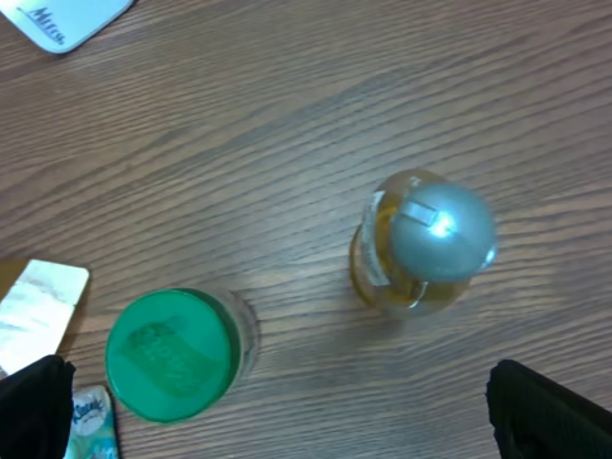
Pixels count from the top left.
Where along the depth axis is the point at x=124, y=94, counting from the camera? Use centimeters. 31.7 centimeters, roughly.
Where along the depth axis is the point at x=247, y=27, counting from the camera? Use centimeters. 31.8 centimeters, roughly.
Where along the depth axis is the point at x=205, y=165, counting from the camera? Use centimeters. 30.4 centimeters, roughly.
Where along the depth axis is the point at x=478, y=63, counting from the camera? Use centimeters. 30.2 centimeters, roughly.
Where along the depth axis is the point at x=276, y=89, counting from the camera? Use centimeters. 30.9 centimeters, roughly.
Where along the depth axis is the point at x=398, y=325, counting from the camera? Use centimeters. 27.9 centimeters, roughly.
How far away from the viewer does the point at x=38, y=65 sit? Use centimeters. That's 32.6 centimeters.
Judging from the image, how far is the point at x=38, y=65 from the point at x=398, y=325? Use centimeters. It's about 34.5 centimeters.
